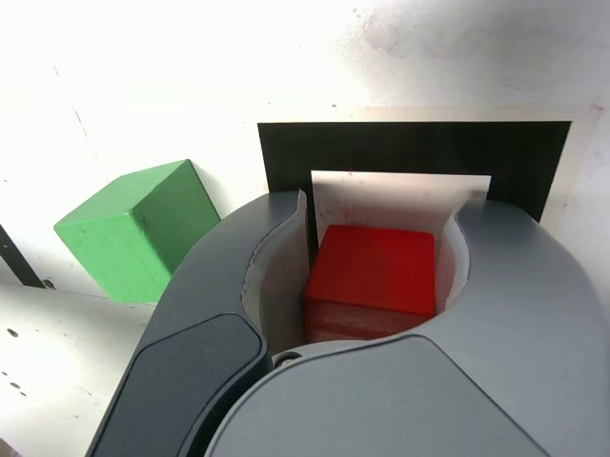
Query: How far from the camera would you say the green cube at (139, 229) is? Answer in meters.
Result: I'd estimate 0.123 m.
Query: Depth of the red cube at (376, 277) from the viewer? Answer in meters.
Result: It's roughly 0.123 m from the lens.
Query: Is the distance from the camera to the surface at (342, 238) smaller than the distance from the camera to the surface at (315, 64)?
Result: no
